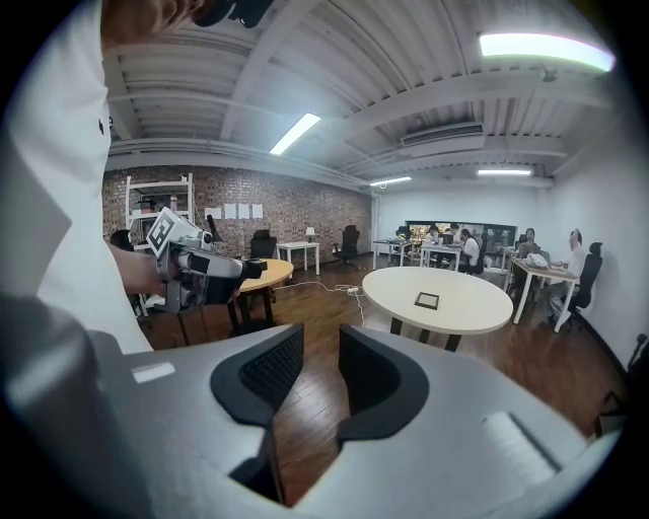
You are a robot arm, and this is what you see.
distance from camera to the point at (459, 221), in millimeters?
3188 millimeters.
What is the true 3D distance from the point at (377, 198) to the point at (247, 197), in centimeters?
404.3 centimeters.
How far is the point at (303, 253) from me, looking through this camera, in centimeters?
353.0 centimeters.
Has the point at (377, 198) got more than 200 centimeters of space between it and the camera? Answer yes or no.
Yes.
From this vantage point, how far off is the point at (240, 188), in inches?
93.6 inches.
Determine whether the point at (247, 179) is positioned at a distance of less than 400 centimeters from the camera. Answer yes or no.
Yes.
